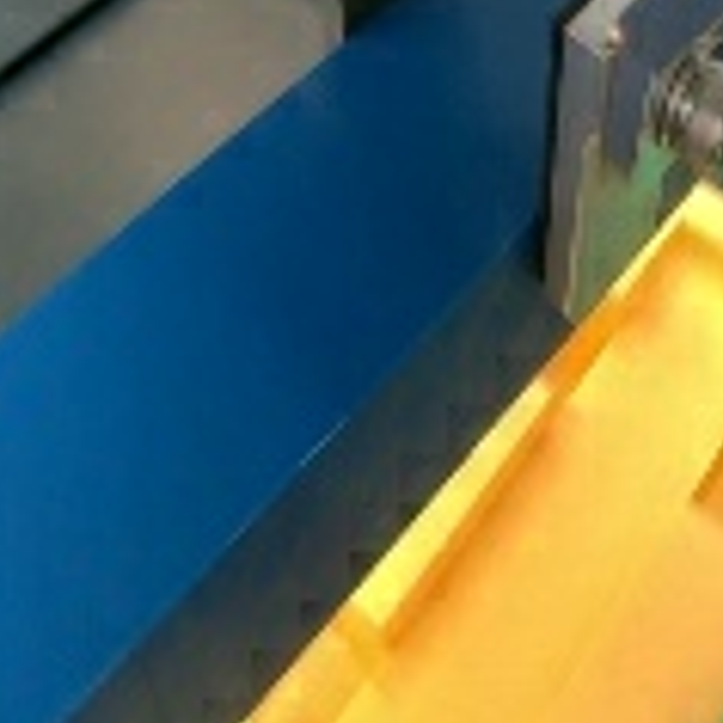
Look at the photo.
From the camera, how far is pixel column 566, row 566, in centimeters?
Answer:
24.1 cm
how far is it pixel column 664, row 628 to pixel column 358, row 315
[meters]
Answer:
0.124 m
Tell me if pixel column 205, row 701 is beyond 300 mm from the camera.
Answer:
no
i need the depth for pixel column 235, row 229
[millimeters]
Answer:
144 mm
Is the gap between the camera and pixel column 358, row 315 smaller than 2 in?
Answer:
no
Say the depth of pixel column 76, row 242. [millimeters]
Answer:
379 mm
